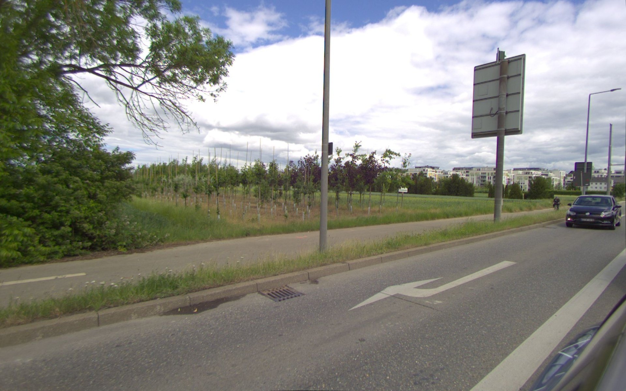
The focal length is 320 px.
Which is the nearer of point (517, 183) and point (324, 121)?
point (324, 121)

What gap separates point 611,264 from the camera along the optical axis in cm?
675

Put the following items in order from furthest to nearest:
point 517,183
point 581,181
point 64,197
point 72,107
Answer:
point 517,183 → point 581,181 → point 72,107 → point 64,197

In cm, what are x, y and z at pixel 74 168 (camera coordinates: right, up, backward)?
(-636, 60, -877)

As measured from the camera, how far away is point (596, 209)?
1367cm

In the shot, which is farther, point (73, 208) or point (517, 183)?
point (517, 183)

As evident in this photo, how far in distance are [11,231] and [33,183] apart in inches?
55.8

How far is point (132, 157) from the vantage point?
9660mm

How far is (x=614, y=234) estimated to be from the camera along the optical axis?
11.4m

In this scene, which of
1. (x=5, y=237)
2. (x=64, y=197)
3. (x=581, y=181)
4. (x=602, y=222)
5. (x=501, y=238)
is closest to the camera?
(x=5, y=237)

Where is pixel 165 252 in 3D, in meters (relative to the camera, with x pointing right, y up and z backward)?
(-4.04, -1.63, -9.10)

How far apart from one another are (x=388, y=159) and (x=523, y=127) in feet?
43.8

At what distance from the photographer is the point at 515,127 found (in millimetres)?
14811

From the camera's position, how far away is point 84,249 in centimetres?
838

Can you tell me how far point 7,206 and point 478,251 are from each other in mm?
11185

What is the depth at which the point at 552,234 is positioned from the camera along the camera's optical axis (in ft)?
37.0

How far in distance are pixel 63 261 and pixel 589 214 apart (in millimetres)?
18891

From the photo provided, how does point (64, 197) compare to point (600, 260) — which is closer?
point (600, 260)

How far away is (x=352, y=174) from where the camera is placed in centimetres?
2721

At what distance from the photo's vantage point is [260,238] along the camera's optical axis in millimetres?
12050

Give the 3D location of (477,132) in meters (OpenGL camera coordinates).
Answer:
(8.45, 2.85, -16.27)

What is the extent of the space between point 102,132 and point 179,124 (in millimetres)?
2315

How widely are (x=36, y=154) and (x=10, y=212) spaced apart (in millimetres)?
1438
